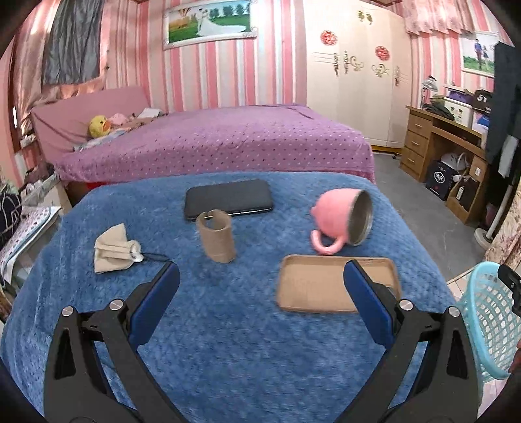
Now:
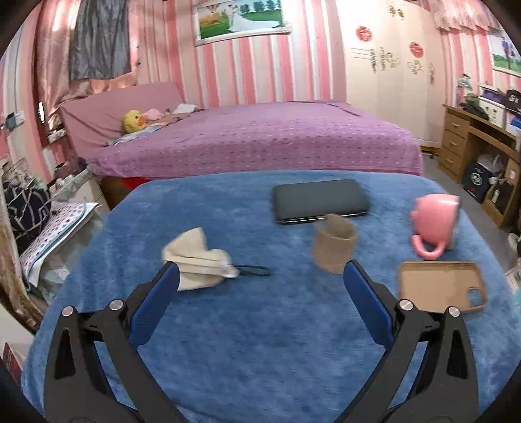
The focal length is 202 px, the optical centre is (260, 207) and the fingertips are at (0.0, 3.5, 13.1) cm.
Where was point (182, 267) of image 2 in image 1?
[105, 253]
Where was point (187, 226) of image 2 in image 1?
[117, 223]
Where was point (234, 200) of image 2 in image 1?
[158, 201]
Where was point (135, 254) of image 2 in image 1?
[80, 246]
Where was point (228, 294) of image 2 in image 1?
[136, 275]
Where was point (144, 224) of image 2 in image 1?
[90, 222]
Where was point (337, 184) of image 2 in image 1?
[246, 184]
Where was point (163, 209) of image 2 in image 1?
[106, 209]
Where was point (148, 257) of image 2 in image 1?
[89, 248]
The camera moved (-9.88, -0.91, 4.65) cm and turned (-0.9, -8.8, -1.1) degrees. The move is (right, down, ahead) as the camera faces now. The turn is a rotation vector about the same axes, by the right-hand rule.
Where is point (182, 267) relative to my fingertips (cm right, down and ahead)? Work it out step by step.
Match in image 1: (105, 253)
Lens distortion: too large to triangulate
Estimated depth: about 20.8 cm
Right of the camera: about -8.7 cm
Down from the camera: about 6.8 cm
Offset = (right, down, depth) - fingertips = (-8.7, 6.8, 20.8) - (0.0, 3.5, 13.1) = (-8.7, 3.3, 7.7) cm
Would the fingertips close on that exact spot? no
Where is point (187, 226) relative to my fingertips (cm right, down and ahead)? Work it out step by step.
Match in image 1: (117, 223)
Lens distortion: too large to triangulate
Estimated depth: about 29.4 cm
Right of the camera: about -11.1 cm
Down from the camera: about 3.0 cm
Offset = (right, down, depth) - fingertips = (-11.1, 3.0, 29.4) - (0.0, 3.5, 13.1) = (-11.1, -0.5, 16.3) cm
Would the fingertips close on that exact spot? no
